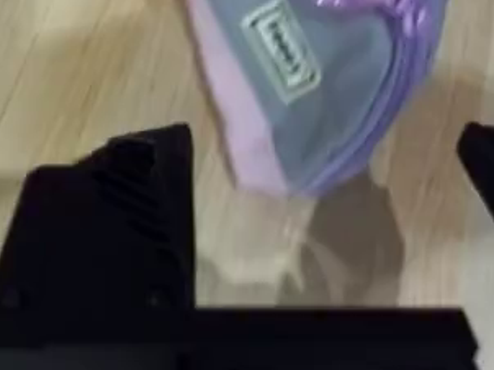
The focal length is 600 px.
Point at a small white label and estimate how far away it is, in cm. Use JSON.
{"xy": [278, 41], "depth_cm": 24.6}
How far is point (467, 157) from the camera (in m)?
0.194
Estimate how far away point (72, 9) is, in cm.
28.2
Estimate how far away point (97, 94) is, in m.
0.273
